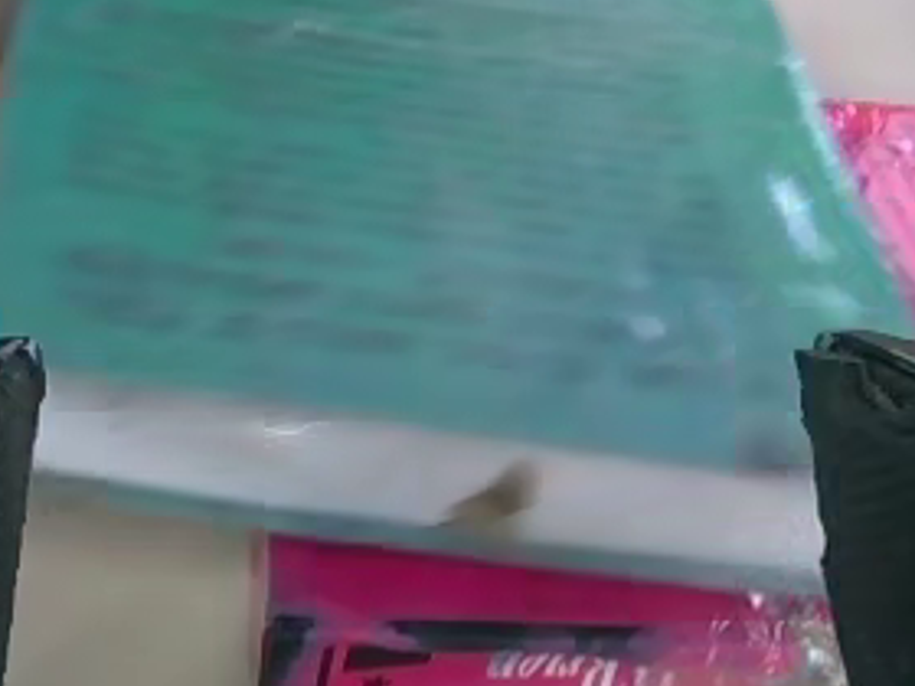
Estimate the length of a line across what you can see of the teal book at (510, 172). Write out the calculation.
True size ≈ 15.4 cm
Endpoints: (15, 56), (880, 260)
Apparent size = sqrt((880 - 15)^2 + (260 - 56)^2) = 889 px
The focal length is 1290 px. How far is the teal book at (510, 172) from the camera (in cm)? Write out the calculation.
Distance from the camera = focal length * true size / apparent size = 1290 * 15.4 / 889 = 22.3 cm
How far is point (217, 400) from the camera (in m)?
0.174
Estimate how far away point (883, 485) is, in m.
0.085
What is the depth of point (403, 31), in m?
0.245
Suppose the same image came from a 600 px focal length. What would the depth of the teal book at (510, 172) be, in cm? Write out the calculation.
Distance from the camera = focal length * true size / apparent size = 600 * 15.4 / 889 = 10.4 cm
